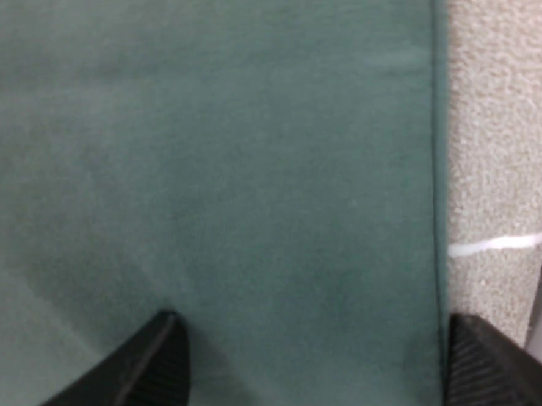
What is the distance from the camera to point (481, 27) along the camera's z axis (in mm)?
85

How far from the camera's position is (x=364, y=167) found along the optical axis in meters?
0.10

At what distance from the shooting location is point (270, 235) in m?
0.10

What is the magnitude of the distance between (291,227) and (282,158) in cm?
1.4

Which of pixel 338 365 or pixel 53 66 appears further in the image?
pixel 338 365

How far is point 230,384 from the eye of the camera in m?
0.12

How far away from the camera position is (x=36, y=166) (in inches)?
3.89

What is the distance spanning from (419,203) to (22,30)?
0.231 ft

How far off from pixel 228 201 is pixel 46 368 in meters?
0.06

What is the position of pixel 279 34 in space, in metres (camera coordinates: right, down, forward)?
(0.001, -0.026, 0.087)

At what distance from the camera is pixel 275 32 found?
3.40 inches

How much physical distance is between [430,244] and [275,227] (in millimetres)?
29

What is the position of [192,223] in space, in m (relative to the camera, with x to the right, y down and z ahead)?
(-0.014, 0.004, 0.103)

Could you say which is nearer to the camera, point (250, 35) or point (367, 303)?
point (250, 35)

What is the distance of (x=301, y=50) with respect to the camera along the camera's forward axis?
0.09 meters

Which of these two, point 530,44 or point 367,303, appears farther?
point 367,303

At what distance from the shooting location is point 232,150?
0.10m

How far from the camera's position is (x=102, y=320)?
4.51 inches

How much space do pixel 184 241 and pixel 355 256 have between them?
1.28 inches

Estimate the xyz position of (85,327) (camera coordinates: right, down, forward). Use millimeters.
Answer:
(-38, 26, 116)
